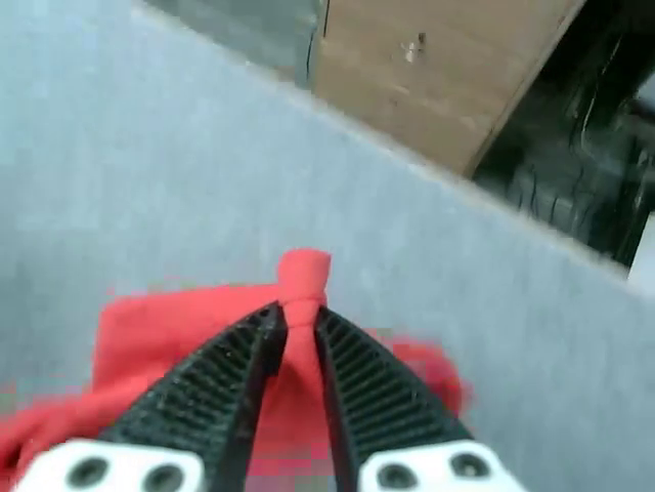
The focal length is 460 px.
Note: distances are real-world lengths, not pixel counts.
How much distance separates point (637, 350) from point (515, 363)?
92 mm

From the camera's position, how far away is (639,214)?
1246 mm

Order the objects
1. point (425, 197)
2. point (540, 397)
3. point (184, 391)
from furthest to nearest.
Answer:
point (425, 197), point (540, 397), point (184, 391)

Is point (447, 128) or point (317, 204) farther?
point (447, 128)

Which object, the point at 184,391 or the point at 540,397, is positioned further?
the point at 540,397

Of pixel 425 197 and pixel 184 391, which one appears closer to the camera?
pixel 184 391

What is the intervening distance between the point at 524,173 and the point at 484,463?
145.0 centimetres

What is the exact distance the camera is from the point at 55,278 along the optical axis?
313 mm

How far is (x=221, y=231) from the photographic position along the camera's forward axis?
338 mm

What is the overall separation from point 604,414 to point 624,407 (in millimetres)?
17

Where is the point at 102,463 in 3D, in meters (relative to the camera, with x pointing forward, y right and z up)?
(0.073, -0.034, -0.035)

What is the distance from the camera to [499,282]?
340 mm

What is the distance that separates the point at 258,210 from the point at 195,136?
0.083 m

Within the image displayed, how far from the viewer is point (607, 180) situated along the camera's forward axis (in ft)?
4.602

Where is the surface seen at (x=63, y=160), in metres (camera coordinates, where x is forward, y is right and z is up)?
(0.351, -0.194, 0.060)

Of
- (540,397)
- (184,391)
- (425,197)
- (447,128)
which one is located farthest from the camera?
(447,128)

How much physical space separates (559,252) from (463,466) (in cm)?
32.1

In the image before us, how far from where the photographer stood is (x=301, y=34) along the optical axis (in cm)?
149.6

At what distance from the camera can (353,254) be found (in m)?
0.339

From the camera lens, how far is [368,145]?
38.2 cm

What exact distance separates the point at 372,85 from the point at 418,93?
13.9cm

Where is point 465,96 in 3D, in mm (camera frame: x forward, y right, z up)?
(1180, 362, 362)

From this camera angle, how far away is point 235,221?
34.2cm
